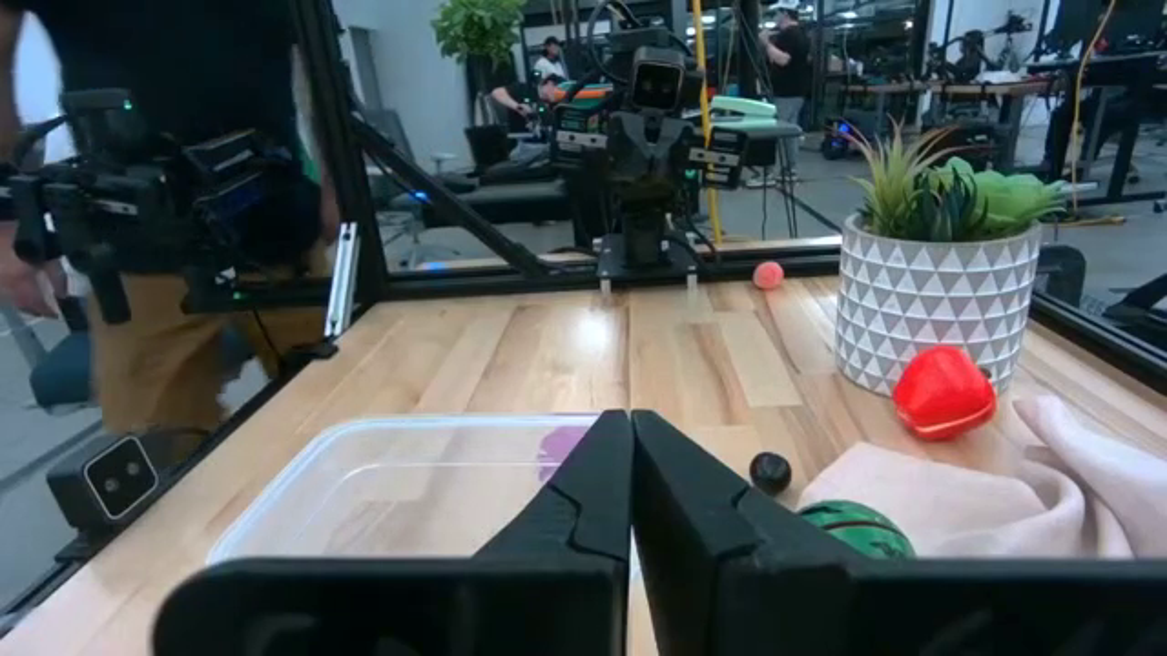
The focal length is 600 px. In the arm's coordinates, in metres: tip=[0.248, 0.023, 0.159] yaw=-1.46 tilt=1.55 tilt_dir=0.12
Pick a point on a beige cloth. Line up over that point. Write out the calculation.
Beige cloth: at (1080, 503)
Where the gripper would land: below the image
Offset right in the image ≈ 0.222 m
Offset up in the image ≈ 0.140 m
Image right, in the arm's axes = (cos(yaw), sin(yaw)) = (cos(-1.46), sin(-1.46)) = (0.111, -0.994)
Image up, in the arm's axes = (-sin(yaw), cos(yaw)) = (0.994, 0.111)
Move = offset right × image right + offset up × image up = 0.222 × (0.111, -0.994) + 0.140 × (0.994, 0.111) = (0.164, -0.205) m
Target = tip + move = (0.248, 0.023) + (0.164, -0.205) = (0.412, -0.182) m
Length of the move = √(0.164² + (-0.205)²) = 0.263 m
Lined up before moving (within 0.02 m)? 0.263 ≥ 0.02, so no
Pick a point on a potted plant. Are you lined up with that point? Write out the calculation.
Potted plant: at (941, 237)
Where the gripper would land: below the image
Offset right in the image ≈ 0.236 m
Offset up in the image ≈ 0.311 m
Image right, in the arm's axes = (cos(yaw), sin(yaw)) = (cos(-1.46), sin(-1.46)) = (0.111, -0.994)
Image up, in the arm's axes = (-sin(yaw), cos(yaw)) = (0.994, 0.111)
Move = offset right × image right + offset up × image up = 0.236 × (0.111, -0.994) + 0.311 × (0.994, 0.111) = (0.335, -0.200) m
Target = tip + move = (0.248, 0.023) + (0.335, -0.200) = (0.583, -0.177) m
Length of the move = √(0.335² + (-0.200)²) = 0.390 m
Lined up (within 0.02 m)? 0.390 ≥ 0.02, so no
